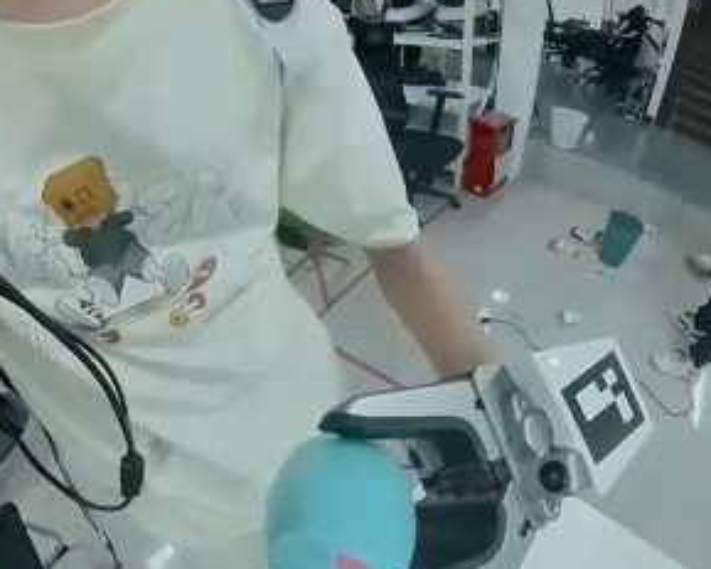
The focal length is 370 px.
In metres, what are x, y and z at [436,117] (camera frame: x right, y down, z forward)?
(0.508, -1.077, 2.399)

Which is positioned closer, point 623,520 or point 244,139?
point 244,139

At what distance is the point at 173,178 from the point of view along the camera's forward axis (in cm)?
25.6

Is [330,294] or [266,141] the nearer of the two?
[266,141]

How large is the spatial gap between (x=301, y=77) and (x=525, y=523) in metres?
0.35

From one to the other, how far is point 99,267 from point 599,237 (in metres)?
2.80

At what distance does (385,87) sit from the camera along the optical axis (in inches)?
88.81

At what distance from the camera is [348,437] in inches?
6.37

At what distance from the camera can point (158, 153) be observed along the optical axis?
24.1 centimetres

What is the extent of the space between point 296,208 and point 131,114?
0.18 meters

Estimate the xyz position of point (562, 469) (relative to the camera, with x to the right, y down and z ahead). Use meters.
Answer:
(0.117, 0.095, 0.173)

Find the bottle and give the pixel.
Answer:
(340,498)

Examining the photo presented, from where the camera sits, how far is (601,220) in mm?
2510

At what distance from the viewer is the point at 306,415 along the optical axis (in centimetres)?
38.4

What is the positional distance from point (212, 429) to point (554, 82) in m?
5.07

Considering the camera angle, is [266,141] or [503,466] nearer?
[503,466]

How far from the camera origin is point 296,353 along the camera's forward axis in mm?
378

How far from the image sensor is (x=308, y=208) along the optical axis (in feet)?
1.21
